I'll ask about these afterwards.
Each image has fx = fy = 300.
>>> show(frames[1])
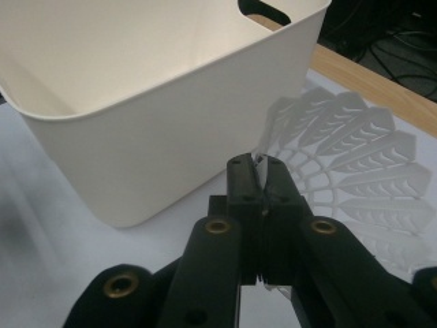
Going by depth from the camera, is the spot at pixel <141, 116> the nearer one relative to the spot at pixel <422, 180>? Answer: no
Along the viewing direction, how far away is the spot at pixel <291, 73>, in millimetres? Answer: 262 mm
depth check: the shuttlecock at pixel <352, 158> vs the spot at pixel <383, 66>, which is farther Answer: the spot at pixel <383, 66>
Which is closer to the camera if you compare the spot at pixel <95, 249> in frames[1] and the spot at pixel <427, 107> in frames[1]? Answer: the spot at pixel <95, 249> in frames[1]
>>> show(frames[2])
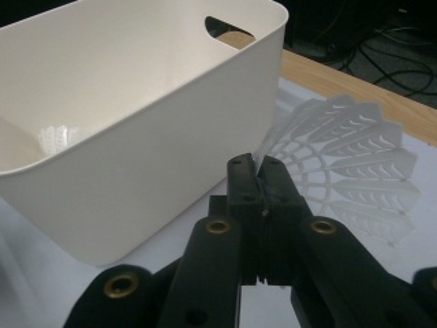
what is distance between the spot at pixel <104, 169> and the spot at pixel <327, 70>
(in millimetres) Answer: 410 mm
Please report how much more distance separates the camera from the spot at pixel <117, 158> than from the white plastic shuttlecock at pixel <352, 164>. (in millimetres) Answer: 35 mm
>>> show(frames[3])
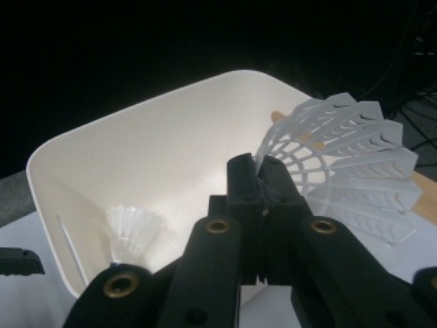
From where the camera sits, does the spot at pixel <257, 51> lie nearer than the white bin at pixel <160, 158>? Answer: no
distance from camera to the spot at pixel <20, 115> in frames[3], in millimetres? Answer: 1100 mm
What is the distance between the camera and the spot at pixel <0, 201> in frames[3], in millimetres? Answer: 1231 mm
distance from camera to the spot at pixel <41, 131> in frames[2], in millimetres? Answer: 302 mm
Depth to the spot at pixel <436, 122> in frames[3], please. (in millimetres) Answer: 1497 mm
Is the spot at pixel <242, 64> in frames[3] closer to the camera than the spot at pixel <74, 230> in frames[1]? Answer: no
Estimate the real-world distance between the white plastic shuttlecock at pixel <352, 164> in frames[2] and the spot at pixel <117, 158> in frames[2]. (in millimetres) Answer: 136 mm
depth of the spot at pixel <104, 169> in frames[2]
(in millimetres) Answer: 183 mm
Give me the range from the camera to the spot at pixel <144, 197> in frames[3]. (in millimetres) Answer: 372 mm
